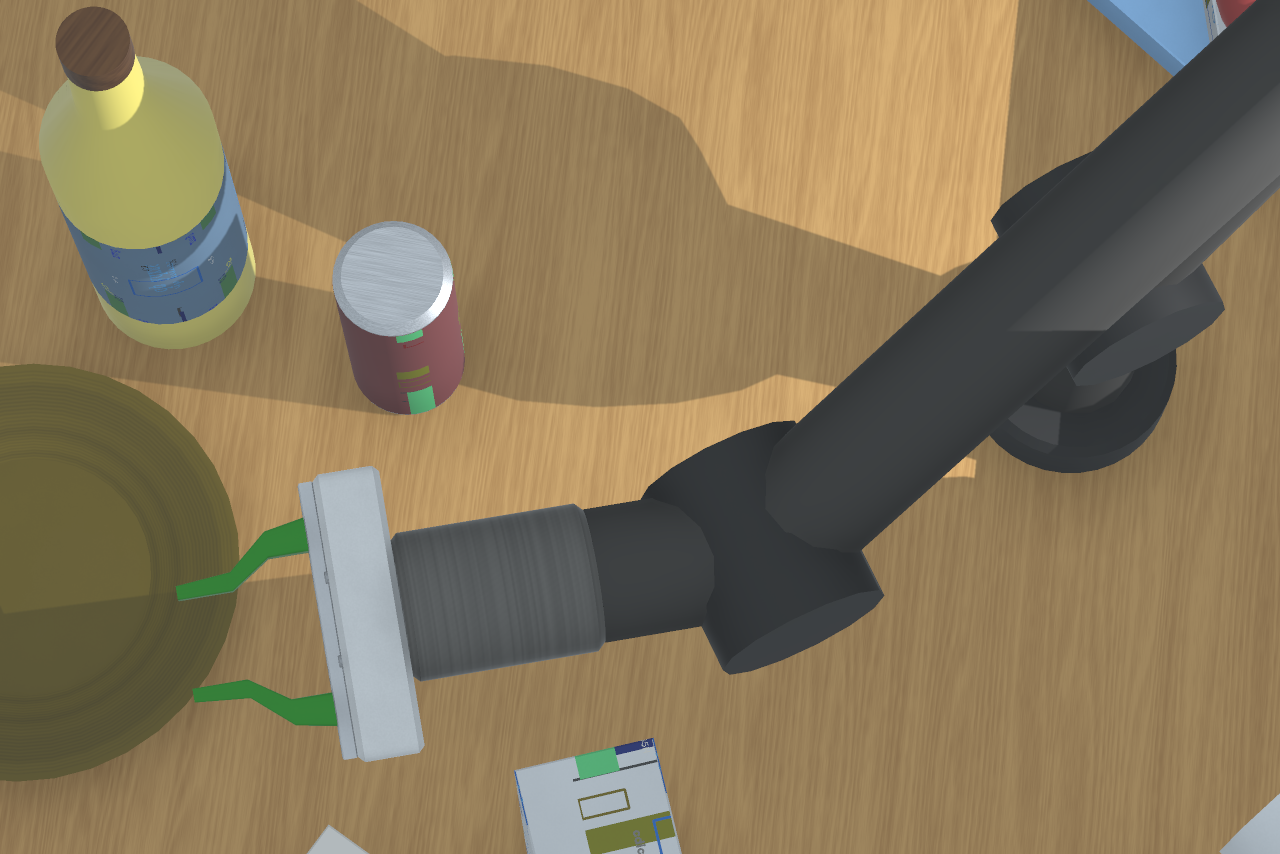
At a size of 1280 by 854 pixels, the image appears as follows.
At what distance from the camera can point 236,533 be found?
1.86m

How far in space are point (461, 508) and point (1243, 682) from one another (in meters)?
0.37

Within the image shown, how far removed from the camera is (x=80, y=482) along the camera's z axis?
74.03 inches

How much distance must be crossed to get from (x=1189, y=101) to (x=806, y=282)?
0.41 meters

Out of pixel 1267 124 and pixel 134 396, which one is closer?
pixel 1267 124

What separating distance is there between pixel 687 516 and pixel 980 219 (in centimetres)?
35.4

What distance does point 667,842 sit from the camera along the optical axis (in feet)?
5.36

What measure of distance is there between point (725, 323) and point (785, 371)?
1.44 inches

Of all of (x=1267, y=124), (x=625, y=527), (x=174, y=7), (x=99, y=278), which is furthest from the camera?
(x=174, y=7)

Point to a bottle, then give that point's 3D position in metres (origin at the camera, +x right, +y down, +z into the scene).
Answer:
[144,188], at (-0.210, -0.101, 1.709)

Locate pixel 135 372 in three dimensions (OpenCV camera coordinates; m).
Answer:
(-0.237, -0.026, 1.899)

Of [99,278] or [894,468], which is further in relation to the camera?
[99,278]

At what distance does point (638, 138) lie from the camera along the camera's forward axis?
6.334 feet

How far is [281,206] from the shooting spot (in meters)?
1.92

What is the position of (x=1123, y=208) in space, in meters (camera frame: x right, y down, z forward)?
(0.184, -0.083, 1.542)

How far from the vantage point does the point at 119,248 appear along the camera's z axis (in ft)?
5.77

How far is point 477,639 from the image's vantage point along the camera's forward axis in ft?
5.29

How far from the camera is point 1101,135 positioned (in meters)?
1.93
